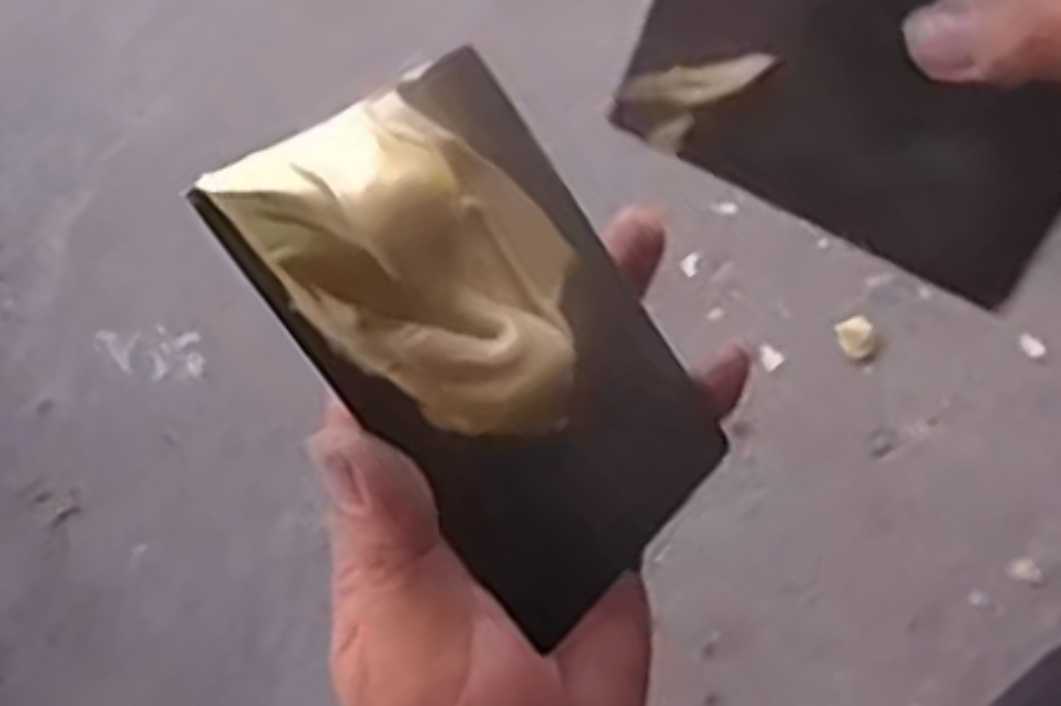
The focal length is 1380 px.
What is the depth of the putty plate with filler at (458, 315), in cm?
31.4
